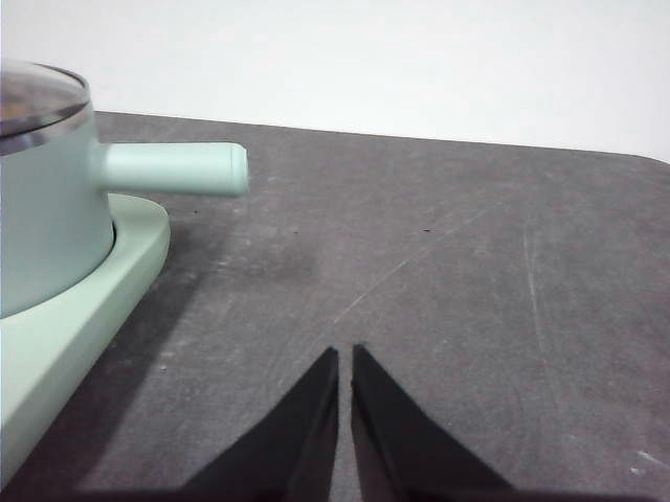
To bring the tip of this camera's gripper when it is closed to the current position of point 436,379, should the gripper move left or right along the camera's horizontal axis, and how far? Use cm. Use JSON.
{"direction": "right", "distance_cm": 5.7}

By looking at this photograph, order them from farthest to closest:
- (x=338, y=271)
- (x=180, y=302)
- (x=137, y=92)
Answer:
(x=137, y=92), (x=338, y=271), (x=180, y=302)

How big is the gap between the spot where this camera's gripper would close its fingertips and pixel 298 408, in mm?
36

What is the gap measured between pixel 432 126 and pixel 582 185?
8.86 inches

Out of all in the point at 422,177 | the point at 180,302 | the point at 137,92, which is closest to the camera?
the point at 180,302

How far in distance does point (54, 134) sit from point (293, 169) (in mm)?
354

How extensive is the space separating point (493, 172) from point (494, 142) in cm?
12.1

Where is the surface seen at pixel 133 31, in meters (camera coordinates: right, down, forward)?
(-0.290, -0.301, 0.656)

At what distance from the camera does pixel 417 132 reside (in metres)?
0.710

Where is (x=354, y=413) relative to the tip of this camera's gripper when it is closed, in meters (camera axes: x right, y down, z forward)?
(0.002, 0.008, -0.014)

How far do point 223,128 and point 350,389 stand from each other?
0.510 metres

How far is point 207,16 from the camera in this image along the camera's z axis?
2.106 ft

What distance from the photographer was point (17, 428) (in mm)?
190

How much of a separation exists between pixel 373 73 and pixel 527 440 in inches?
21.49

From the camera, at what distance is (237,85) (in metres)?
0.687

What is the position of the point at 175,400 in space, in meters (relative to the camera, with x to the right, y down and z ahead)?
(-0.094, 0.085, 0.267)

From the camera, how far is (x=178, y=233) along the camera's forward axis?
42.2 cm

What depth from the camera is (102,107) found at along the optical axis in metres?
0.711

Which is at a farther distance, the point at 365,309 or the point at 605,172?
the point at 605,172

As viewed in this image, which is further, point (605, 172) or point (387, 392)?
point (605, 172)

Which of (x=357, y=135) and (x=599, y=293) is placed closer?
(x=599, y=293)

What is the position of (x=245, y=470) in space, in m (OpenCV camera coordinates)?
(-0.015, 0.033, 0.071)

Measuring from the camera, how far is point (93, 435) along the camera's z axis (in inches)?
9.59

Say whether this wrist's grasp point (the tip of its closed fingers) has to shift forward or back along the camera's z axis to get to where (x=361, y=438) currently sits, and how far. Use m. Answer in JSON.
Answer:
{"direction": "back", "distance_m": 0.019}

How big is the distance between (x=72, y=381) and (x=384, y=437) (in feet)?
0.680

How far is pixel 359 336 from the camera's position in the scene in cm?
32.4

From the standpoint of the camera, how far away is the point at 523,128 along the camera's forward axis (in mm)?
700
